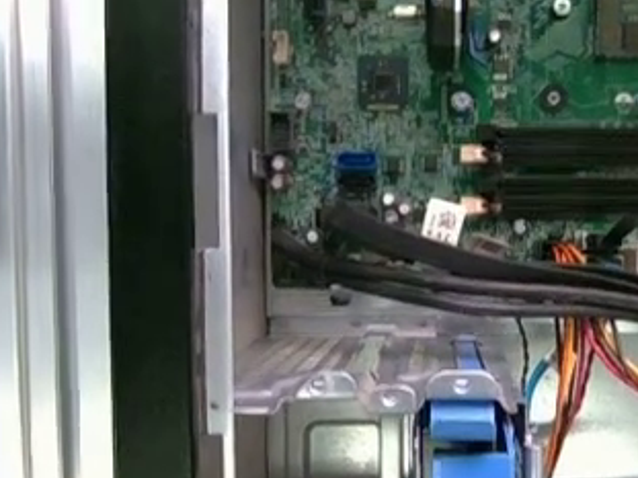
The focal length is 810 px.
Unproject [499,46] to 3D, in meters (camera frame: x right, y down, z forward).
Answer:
(0.075, -0.080, 0.333)

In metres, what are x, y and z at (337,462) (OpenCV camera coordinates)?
(0.009, 0.099, 0.360)

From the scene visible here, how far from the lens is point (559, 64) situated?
330mm

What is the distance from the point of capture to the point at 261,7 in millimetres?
341

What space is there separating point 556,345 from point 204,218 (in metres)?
0.144

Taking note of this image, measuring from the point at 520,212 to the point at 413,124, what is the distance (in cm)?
5.8

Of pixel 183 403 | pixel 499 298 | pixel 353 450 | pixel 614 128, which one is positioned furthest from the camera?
pixel 353 450

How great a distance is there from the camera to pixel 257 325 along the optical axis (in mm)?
337

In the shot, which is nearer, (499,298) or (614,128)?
(499,298)

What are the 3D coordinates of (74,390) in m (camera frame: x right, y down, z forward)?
(-0.107, 0.068, 0.378)

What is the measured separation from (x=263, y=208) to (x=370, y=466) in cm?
12.3

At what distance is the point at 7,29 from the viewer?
1.251 ft

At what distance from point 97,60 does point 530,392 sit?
0.236 meters

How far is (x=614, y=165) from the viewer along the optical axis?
1.063 feet

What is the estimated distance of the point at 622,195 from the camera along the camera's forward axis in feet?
1.056

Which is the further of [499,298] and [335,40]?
[335,40]

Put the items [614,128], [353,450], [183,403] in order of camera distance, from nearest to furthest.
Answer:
[183,403]
[614,128]
[353,450]

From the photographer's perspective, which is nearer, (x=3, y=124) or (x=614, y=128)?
(x=614, y=128)

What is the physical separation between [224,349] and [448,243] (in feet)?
0.327

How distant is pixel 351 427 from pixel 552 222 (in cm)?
12.6

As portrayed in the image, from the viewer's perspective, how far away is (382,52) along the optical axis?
1.117ft

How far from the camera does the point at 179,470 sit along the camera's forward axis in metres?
0.193

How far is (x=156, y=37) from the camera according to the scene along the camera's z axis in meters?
0.193
